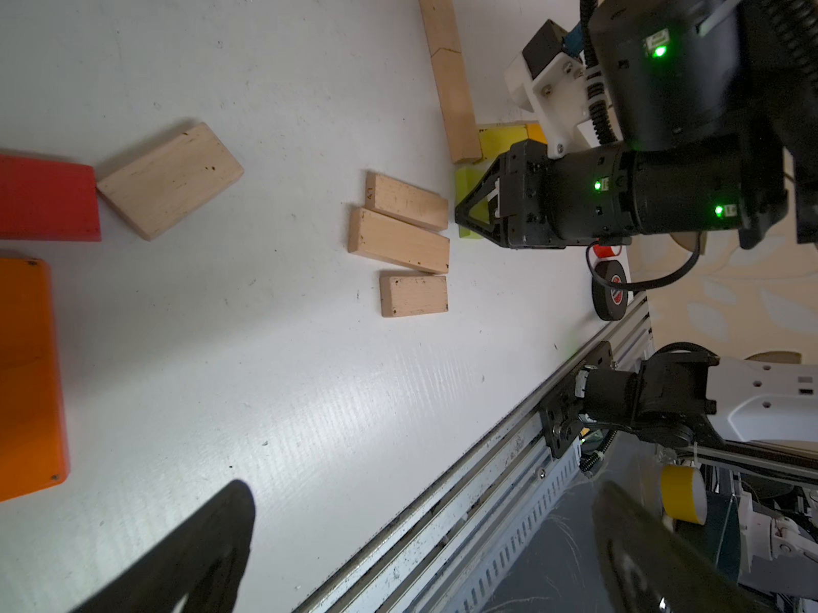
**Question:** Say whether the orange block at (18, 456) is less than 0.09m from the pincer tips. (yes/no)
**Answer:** No

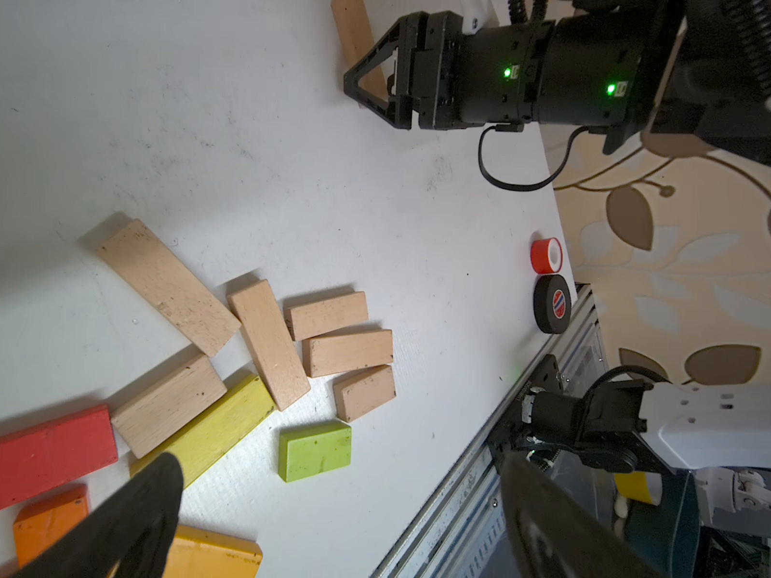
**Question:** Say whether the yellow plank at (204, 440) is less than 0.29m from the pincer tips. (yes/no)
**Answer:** Yes

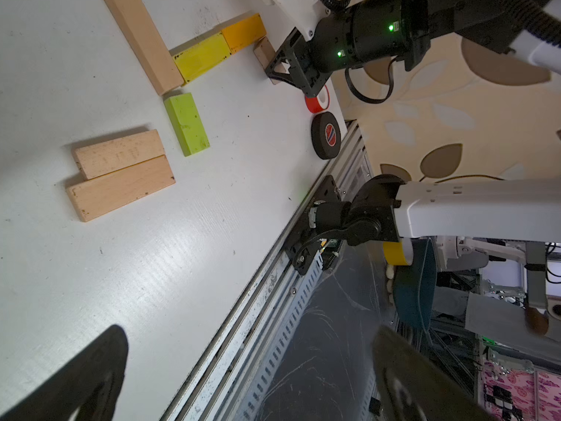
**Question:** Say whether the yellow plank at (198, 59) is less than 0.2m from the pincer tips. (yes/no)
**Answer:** No

